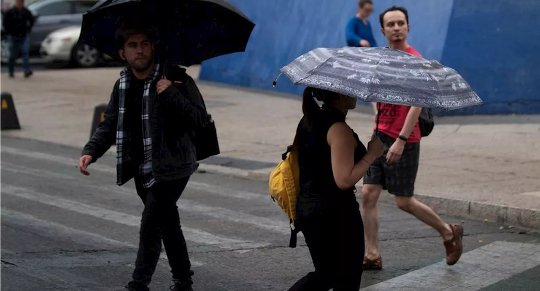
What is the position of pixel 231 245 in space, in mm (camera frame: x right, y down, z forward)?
(-302, 778, 7082)

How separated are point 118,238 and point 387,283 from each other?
2.31 m

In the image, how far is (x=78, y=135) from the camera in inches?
527

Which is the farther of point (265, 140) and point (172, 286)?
point (265, 140)

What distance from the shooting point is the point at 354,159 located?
452cm

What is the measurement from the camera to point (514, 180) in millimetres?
9414

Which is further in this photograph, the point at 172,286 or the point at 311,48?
the point at 311,48

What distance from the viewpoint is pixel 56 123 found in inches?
573

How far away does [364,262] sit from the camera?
6.30 meters

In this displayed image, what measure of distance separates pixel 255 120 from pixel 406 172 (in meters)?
8.36

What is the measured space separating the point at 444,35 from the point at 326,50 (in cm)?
1041

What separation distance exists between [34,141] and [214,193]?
4667 mm

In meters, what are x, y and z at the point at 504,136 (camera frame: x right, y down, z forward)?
(3.21, -0.12, 12.37)

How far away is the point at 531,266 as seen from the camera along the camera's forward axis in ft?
21.3

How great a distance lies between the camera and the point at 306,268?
6414 millimetres

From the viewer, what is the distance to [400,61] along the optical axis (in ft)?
14.6

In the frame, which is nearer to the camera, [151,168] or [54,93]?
[151,168]

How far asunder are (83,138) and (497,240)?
7384mm

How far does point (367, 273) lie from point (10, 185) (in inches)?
188

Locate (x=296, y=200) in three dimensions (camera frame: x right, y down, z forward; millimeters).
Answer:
(134, 280, 4598)

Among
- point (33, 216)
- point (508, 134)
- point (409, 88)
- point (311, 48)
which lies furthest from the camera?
point (311, 48)

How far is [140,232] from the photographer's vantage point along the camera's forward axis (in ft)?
17.3

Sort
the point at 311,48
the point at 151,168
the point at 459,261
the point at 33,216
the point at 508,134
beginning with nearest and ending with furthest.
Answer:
the point at 151,168 < the point at 459,261 < the point at 33,216 < the point at 508,134 < the point at 311,48
